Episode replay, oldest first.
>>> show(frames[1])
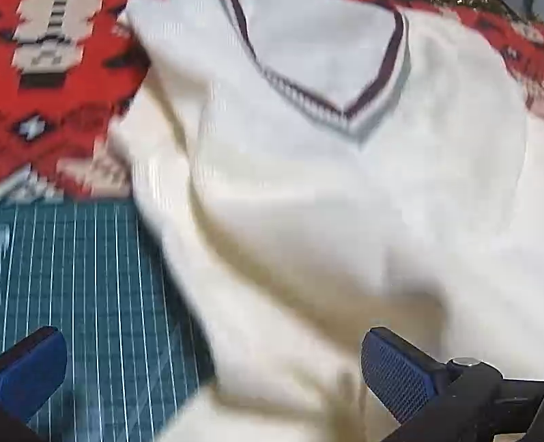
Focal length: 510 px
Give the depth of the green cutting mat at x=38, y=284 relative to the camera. 0.211 m
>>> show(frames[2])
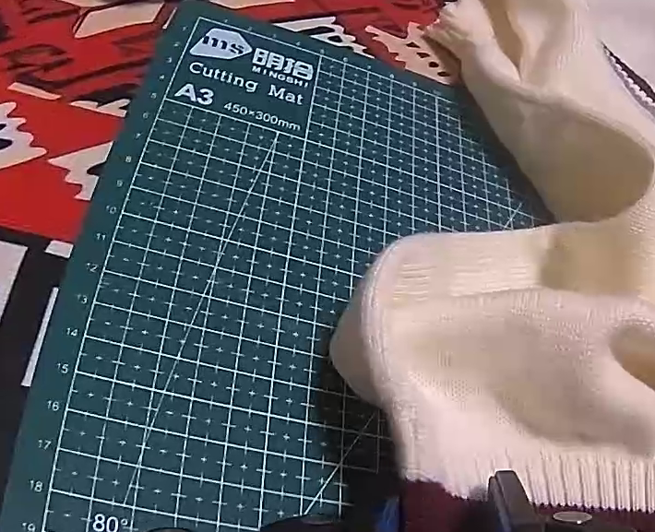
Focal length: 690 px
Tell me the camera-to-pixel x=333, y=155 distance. 0.238 m
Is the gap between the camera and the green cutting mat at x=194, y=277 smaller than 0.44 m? yes
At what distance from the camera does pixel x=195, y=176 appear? 0.212 m
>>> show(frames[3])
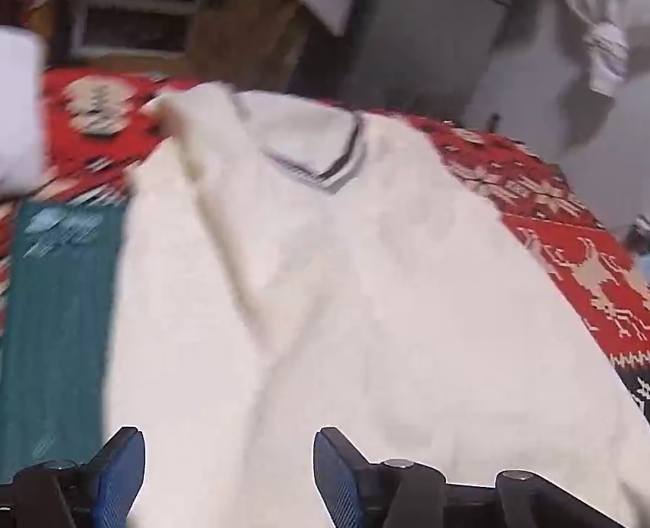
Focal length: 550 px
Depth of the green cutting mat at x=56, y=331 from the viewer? 0.257 m
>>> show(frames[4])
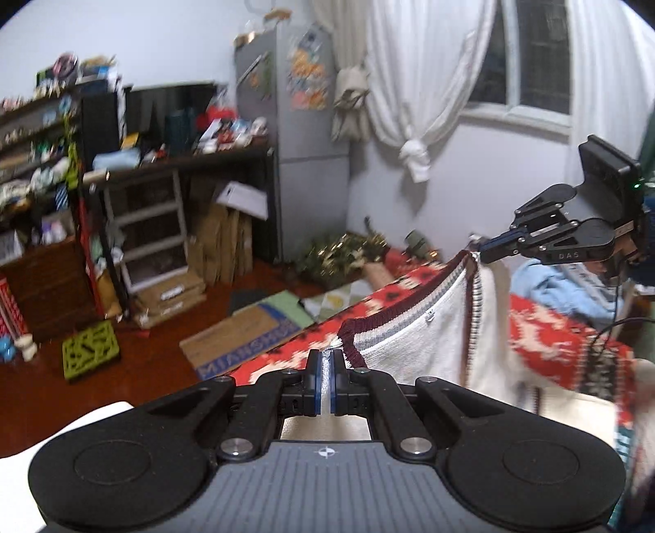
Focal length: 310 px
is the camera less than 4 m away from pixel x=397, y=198 yes
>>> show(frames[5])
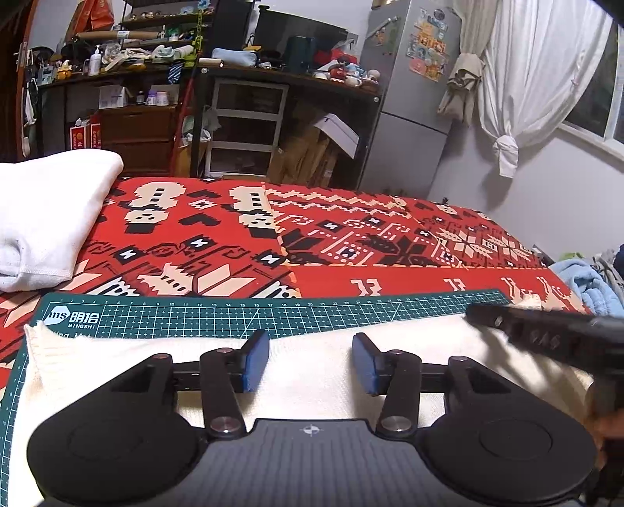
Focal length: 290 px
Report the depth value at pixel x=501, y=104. 1.058 m
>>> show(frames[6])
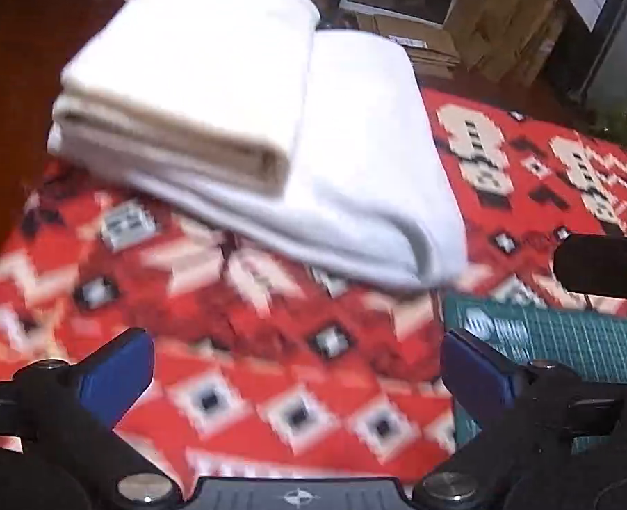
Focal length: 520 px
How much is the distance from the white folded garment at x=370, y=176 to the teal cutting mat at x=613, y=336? 0.216 m
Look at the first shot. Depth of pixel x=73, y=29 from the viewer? 0.343 m
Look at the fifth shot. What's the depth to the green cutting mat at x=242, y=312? 0.195 m
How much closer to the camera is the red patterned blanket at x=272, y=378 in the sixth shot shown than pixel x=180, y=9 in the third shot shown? 1.569 m
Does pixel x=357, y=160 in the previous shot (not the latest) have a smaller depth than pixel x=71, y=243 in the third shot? no
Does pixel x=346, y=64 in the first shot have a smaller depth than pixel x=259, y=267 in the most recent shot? no
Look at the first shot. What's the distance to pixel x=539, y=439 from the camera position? 0.067 m
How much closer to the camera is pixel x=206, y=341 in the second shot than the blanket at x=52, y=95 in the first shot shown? 0.111 m
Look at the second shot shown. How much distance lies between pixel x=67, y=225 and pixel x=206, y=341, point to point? 0.053 m
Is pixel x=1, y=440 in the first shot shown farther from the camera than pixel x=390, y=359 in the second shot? no
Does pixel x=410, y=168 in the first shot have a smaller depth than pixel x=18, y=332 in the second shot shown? no
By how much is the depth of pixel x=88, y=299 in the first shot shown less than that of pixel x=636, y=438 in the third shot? 0.147 m
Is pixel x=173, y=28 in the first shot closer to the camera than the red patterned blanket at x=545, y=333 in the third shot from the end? yes
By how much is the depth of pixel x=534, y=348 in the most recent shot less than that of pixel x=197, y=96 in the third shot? 0.134 m
